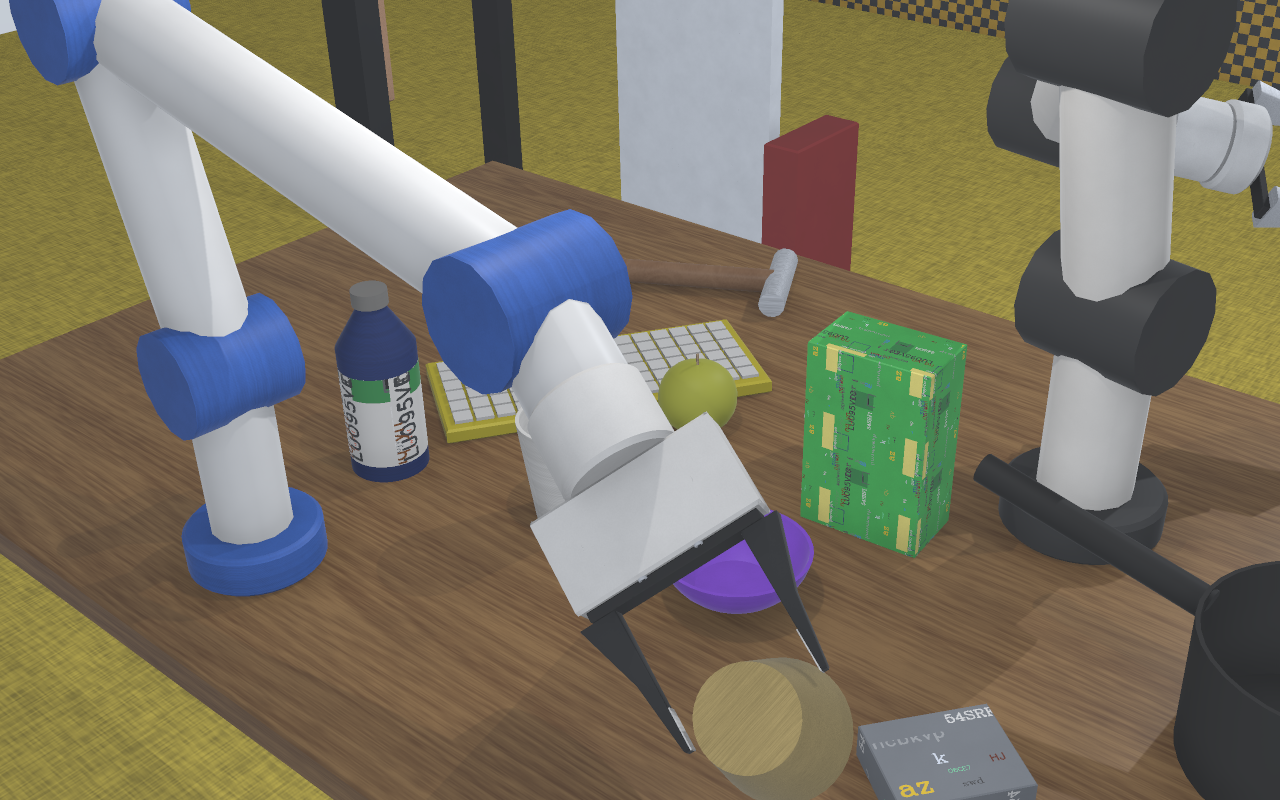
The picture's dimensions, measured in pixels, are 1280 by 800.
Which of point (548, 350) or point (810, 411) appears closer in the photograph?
point (548, 350)

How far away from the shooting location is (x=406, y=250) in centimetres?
80.3

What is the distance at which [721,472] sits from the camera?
726 millimetres

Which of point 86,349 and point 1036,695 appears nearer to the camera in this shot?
point 1036,695

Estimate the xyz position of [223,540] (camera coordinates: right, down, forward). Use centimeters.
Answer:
(-31.3, 10.5, 106.3)

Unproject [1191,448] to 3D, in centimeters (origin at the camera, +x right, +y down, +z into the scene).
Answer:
(47.1, 4.1, 121.0)

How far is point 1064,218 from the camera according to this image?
0.975m

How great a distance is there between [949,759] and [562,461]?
32.4cm

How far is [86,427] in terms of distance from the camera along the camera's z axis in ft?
4.199

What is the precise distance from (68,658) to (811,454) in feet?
4.847

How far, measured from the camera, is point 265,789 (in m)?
1.897

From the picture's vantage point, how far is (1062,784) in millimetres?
882

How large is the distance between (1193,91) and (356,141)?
20.30 inches

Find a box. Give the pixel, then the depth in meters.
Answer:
(881, 431), 1.050 meters

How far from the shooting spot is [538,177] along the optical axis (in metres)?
1.783

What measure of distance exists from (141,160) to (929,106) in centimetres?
355.3

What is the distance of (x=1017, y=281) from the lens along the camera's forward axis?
10.433 feet

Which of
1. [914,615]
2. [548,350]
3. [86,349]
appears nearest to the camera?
[548,350]
